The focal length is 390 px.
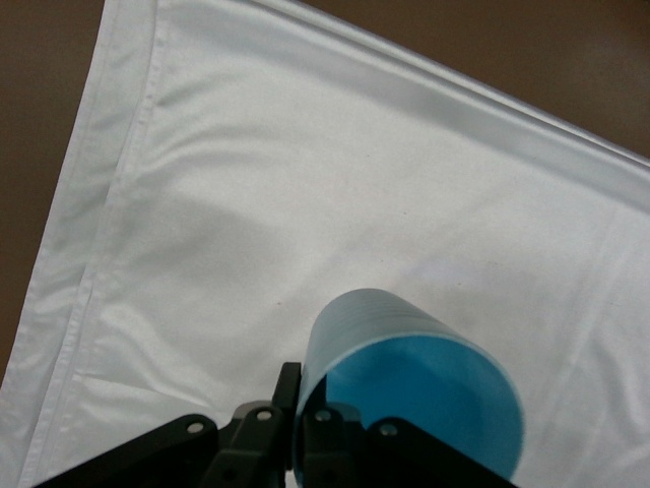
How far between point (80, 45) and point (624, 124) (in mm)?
470

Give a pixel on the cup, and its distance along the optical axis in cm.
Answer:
(406, 377), 20.5 cm

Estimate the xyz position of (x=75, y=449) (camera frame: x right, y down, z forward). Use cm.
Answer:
(-24.4, 19.5, 37.7)

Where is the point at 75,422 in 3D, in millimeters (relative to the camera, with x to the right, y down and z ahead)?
(-241, 166, 372)

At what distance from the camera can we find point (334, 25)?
0.32 m

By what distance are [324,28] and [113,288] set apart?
0.944ft

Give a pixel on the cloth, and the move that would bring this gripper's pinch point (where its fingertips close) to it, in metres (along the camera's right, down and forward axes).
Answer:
(253, 202), offset (-0.055, -0.102, 0.181)

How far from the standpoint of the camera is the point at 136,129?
327 mm

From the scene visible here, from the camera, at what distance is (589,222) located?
365mm

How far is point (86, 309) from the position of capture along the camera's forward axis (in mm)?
353

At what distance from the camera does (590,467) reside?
416mm

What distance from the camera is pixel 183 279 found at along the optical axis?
354 mm

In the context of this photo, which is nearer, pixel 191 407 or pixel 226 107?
pixel 226 107

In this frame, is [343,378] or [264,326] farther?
[264,326]

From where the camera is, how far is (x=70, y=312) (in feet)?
1.16

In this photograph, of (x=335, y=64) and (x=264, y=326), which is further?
(x=264, y=326)

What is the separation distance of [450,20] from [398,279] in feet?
0.74

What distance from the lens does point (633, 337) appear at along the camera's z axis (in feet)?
1.28

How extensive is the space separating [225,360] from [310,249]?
13.2 centimetres
